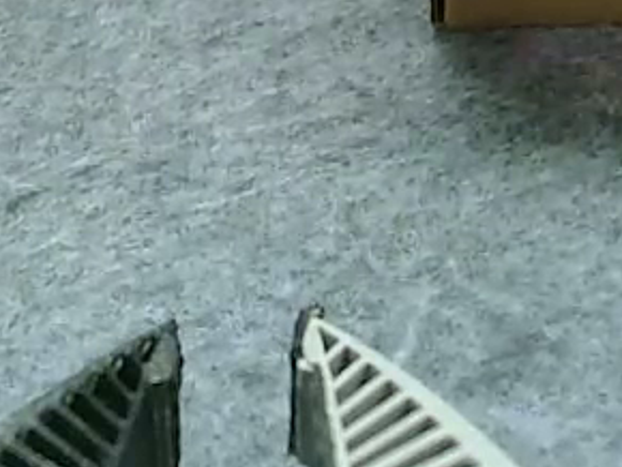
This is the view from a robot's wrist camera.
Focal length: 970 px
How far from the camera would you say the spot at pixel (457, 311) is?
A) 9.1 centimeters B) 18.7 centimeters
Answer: B
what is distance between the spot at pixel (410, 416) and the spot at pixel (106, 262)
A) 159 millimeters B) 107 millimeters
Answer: B
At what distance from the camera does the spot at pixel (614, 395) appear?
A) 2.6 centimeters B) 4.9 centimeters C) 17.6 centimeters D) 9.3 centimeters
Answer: C
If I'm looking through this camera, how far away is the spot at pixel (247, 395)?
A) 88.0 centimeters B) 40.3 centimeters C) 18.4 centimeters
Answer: C
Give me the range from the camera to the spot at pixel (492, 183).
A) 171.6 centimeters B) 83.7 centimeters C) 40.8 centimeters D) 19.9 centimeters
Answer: D
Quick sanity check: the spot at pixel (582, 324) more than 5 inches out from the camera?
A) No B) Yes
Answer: B
